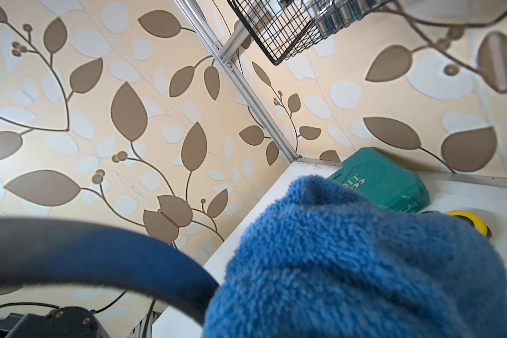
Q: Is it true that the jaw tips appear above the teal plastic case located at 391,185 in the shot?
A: No.
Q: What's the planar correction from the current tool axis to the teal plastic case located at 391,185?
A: Go 24.3 cm right and 8.6 cm down.
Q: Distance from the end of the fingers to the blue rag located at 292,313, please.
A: My estimate: 4.6 cm.
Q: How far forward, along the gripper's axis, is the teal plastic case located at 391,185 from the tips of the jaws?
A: Close to 27.7 cm.
